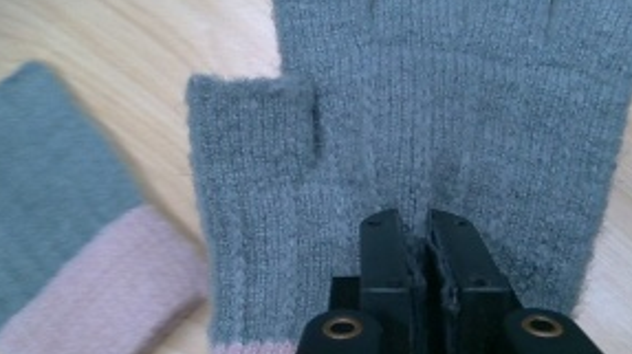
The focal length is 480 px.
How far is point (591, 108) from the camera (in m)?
0.104
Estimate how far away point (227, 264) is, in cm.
10.1
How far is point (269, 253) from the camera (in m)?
0.101
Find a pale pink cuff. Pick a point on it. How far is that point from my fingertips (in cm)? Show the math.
Where the fingertips would meet: at (409, 243), depth ~ 11.2 cm
Pale pink cuff: at (131, 286), depth ~ 20.3 cm
Ahead = object depth - fingertip depth = 20.3 - 11.2 = 9.1 cm
Right of the fingertips ~ -11.1 cm
Down from the fingertips ~ 2.4 cm
Total distance = sqrt(ahead**2 + right**2 + down**2) = sqrt(9.1**2 + (-11.1)**2 + 2.4**2) = 14.6 cm
